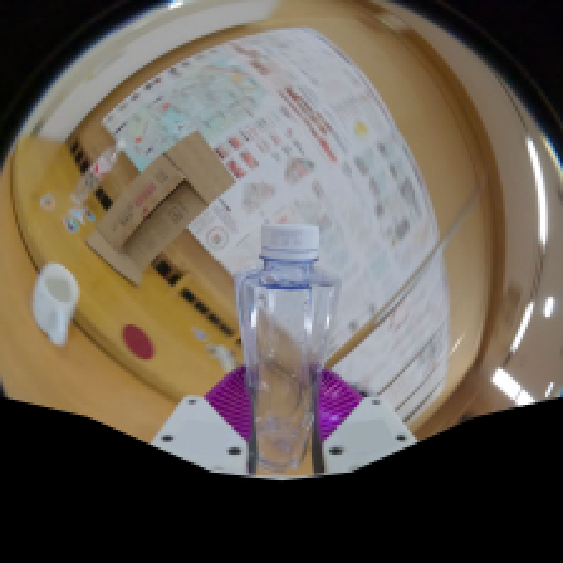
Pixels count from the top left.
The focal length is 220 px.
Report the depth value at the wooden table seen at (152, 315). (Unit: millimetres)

It's roughly 508 mm from the lens.

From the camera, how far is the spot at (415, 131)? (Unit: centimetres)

The spot at (415, 131) sits about 90.3 cm away.

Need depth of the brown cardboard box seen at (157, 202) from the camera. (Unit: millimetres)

The depth is 496 mm.

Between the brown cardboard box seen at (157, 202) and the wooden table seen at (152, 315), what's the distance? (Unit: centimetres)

Around 30.4 cm, point to point.

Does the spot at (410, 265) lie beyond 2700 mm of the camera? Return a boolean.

false

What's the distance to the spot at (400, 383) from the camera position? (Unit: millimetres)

1774 mm or so.

